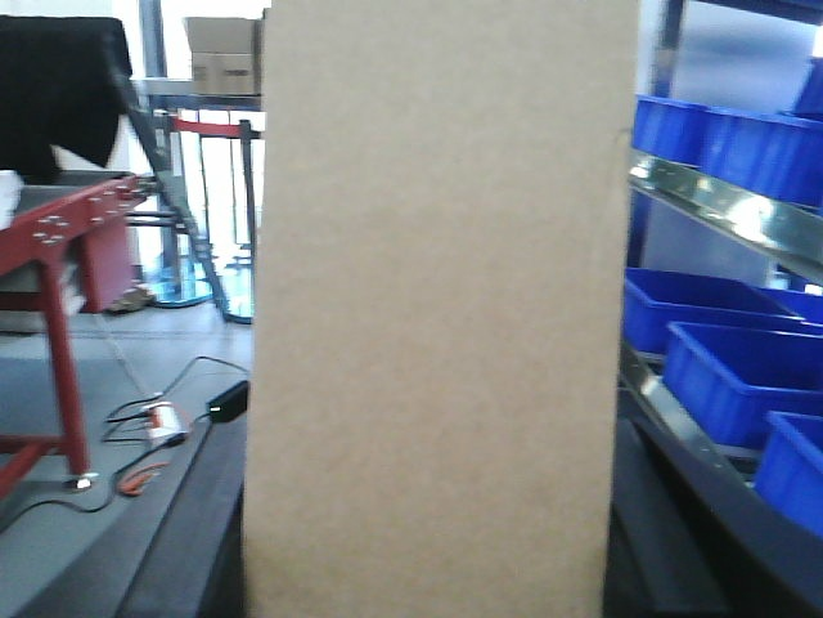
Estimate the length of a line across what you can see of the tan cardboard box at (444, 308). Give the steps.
Real span ≈ 4.6 cm
Opposite edges: (258, 300), (620, 316)
Span in the image = sqrt((620 - 258)^2 + (316 - 300)^2) = 362 px
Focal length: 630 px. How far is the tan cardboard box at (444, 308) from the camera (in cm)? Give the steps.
Distance = focal length * real span / span in the image = 630 * 4.6 / 362 = 8.0 cm
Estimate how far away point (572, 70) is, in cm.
8.1
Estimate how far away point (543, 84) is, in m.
0.081
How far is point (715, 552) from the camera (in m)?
0.075
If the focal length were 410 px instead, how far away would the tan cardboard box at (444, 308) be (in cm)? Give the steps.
Distance = focal length * real span / span in the image = 410 * 4.6 / 362 = 5.2 cm
